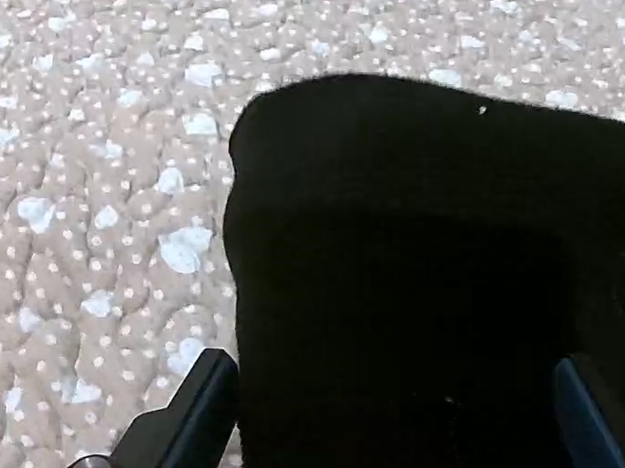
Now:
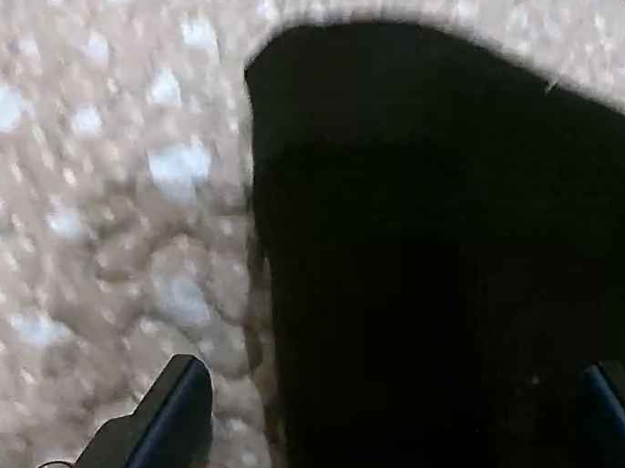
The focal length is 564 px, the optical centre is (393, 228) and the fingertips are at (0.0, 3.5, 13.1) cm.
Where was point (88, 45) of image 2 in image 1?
[106, 150]
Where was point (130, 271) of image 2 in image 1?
[148, 338]
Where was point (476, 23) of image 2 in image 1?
[481, 54]
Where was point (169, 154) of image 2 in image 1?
[175, 235]
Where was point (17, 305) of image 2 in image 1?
[58, 374]
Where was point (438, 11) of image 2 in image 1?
[440, 51]
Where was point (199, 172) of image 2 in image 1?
[200, 247]
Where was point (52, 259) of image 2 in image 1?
[85, 335]
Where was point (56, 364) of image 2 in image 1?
[88, 418]
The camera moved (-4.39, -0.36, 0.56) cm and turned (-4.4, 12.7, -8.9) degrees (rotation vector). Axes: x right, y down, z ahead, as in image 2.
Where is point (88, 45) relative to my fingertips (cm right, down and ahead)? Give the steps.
Same point in image 1: (106, 150)
Lens distortion: significant, but it mostly cancels in the depth
Without the rotation = (106, 150) rotated by (4.4, -12.7, 8.9) degrees = (-59, 27)
Disparity in x = -59 - 88 = -147 px
Pixels from centre = -59 - 393 = -452 px
Depth = (focal length * move right - pixels from centre * move ahead) / disparity = (564 * (-4.39) - (-452) * 0.56) / (-147) = (-2475.96 - (-253.12)) / (-147) = -2222.84 / (-147) = 15.1 cm
Right of the camera ≈ -9.5 cm
Down from the camera ≈ -5.8 cm
From the fingertips = (right, down, depth) - fingertips = (-9.5, -5.8, 15.1) - (0.0, 3.5, 13.1) = (-9.5, -9.3, 2.0) cm
Between the fingers? no
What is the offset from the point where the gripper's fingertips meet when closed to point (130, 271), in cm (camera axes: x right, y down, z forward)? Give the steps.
Same point in image 1: (148, 338)
Lens distortion: significant, but it mostly cancels in the depth
Without the rotation = (148, 338) rotated by (4.4, -12.7, 8.9) degrees = (-29, 251)
Disparity in x = -29 - 130 = -159 px
Pixels from centre = -29 - 393 = -422 px
Depth = (focal length * move right - pixels from centre * move ahead) / disparity = (564 * (-4.39) - (-422) * 0.56) / (-159) = (-2475.96 - (-236.32)) / (-159) = -2239.64 / (-159) = 14.1 cm
Right of the camera ≈ -7.1 cm
Down from the camera ≈ 1.2 cm
From the fingertips = (right, down, depth) - fingertips = (-7.1, 1.2, 14.1) - (0.0, 3.5, 13.1) = (-7.1, -2.3, 1.0) cm
Between the fingers? no
